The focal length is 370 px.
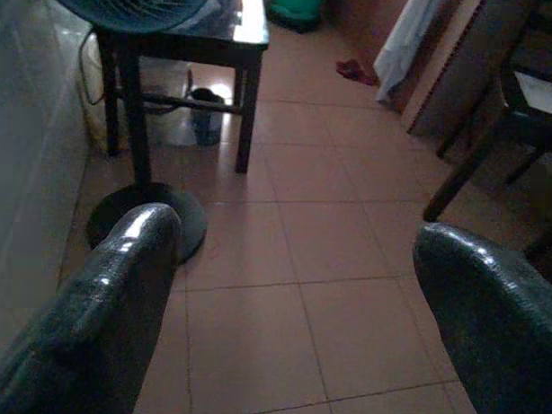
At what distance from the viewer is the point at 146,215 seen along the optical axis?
0.296 feet

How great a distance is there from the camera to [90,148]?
3.542 ft

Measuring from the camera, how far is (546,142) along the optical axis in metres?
0.94

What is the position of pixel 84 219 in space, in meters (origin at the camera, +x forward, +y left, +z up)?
(0.923, 0.482, -0.032)

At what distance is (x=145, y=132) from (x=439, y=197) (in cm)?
86.6

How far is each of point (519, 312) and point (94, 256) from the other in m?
0.08

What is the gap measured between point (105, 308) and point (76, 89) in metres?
1.06

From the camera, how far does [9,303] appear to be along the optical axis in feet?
1.87

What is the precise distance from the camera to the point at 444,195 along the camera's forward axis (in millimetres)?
1114

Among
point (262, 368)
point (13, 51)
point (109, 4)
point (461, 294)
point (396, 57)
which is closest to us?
point (461, 294)

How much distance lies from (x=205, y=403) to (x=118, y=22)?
0.68 metres

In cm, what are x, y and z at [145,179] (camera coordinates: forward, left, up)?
(81.8, 29.2, 6.2)

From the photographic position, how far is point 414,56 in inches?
58.91

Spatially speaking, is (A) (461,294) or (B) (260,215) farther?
(B) (260,215)

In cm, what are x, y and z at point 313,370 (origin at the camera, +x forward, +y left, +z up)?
(80.8, -8.2, -36.1)

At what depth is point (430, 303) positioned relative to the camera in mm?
95

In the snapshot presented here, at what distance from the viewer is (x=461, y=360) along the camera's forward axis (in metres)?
0.08

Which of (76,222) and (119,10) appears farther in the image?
(76,222)

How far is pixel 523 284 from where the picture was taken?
0.07m

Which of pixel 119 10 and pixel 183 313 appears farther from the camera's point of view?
pixel 183 313

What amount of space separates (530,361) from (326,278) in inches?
35.88

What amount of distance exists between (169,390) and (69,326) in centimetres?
77.5

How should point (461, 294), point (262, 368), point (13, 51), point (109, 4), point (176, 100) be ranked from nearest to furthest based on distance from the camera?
1. point (461, 294)
2. point (109, 4)
3. point (13, 51)
4. point (262, 368)
5. point (176, 100)
